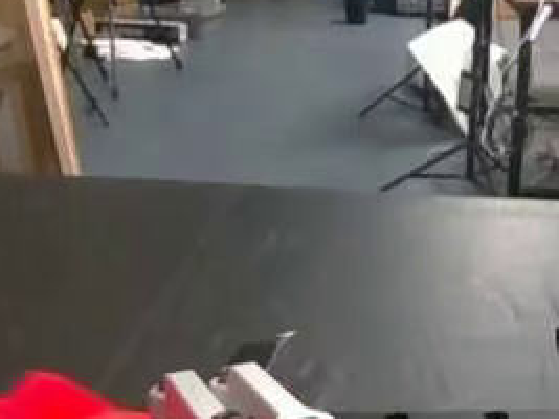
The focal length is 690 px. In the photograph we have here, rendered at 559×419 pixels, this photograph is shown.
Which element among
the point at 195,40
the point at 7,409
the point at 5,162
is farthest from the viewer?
the point at 195,40

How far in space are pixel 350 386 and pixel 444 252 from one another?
0.164m

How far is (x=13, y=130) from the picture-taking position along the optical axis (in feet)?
4.310

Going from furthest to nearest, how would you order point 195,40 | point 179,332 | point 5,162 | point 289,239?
point 195,40
point 5,162
point 289,239
point 179,332

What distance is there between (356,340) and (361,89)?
11.560 feet

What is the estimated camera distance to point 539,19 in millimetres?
1898

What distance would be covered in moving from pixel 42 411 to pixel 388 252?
25.7 centimetres

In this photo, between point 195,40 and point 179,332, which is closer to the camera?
point 179,332

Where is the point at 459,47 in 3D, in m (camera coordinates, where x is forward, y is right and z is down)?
(3.236, 0.875, -0.789)

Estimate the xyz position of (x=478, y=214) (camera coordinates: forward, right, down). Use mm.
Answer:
(564, 168, 4)

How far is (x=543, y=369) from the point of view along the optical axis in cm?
38.2

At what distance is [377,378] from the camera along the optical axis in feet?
1.280

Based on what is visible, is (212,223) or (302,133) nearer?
(212,223)

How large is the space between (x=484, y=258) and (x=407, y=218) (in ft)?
0.277

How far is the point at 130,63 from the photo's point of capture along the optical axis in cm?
446.1

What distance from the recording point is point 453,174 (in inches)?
101.77

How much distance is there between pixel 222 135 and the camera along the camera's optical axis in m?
3.219

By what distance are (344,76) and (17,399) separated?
12.640ft

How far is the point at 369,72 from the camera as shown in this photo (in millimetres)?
4171

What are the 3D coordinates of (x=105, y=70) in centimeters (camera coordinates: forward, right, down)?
(409.1, -95.7, -79.2)

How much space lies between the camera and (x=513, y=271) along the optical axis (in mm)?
478

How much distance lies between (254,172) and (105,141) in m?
0.782

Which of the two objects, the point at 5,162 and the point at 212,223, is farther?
the point at 5,162
